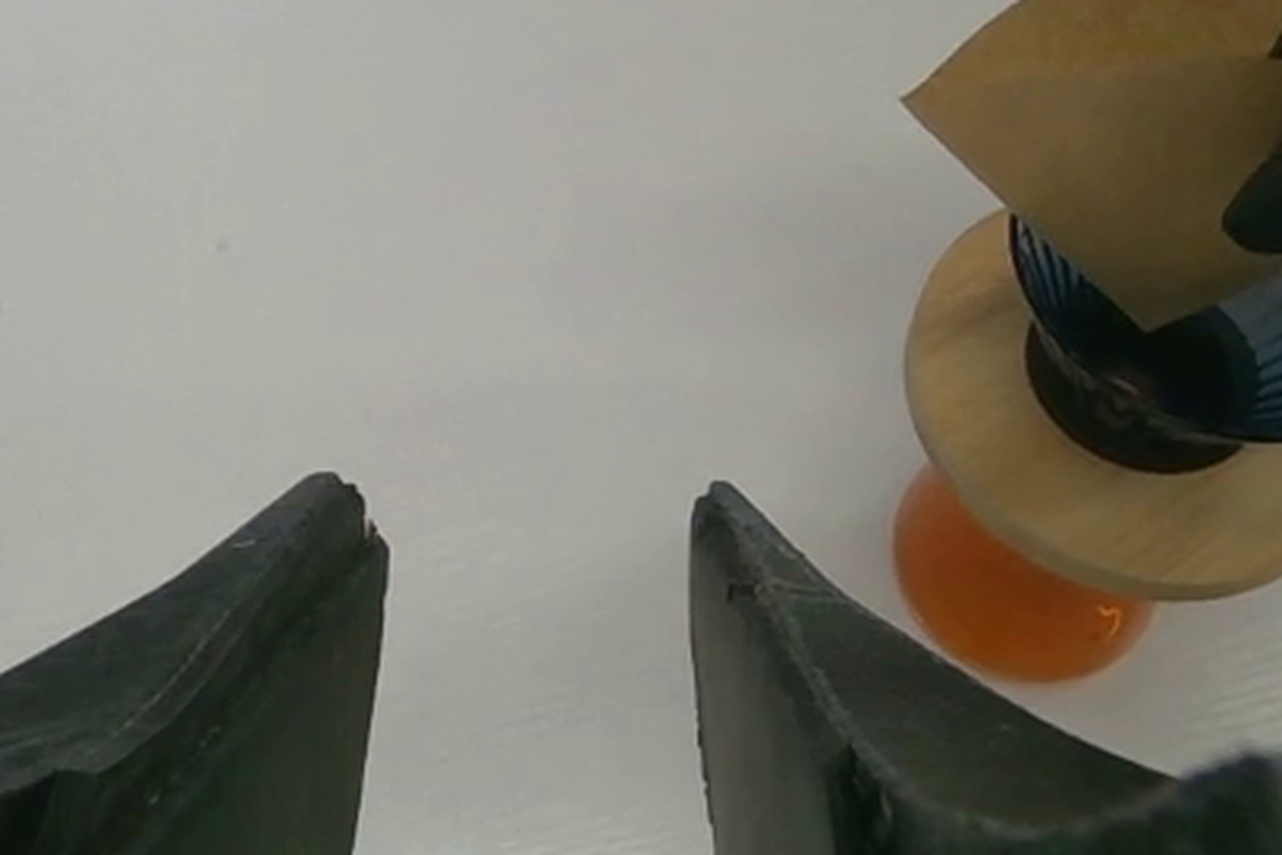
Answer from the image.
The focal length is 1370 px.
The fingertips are 0.312 m off the table.
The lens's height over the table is 0.448 m.
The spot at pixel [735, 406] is 0.000 m above the table.
